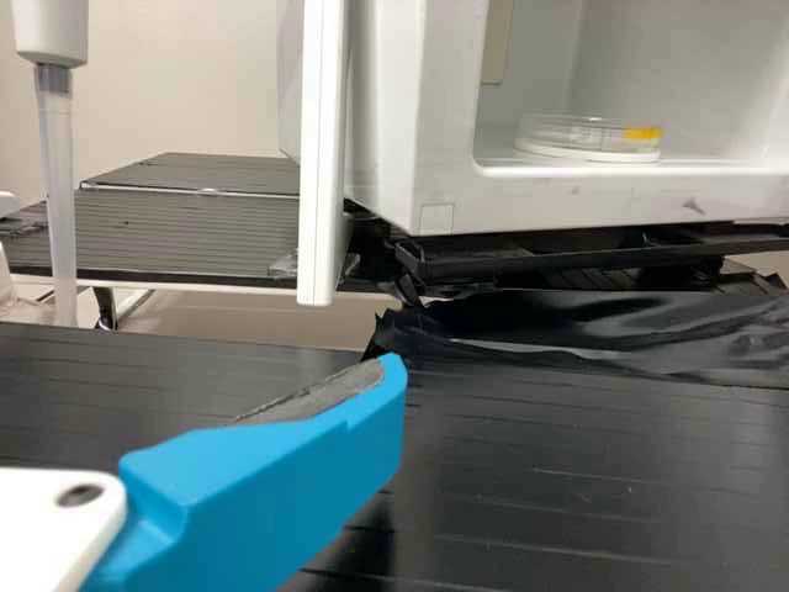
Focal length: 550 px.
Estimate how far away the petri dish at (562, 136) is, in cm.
35.0
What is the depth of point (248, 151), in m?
0.98
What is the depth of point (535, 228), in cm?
31.8
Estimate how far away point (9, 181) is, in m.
1.04
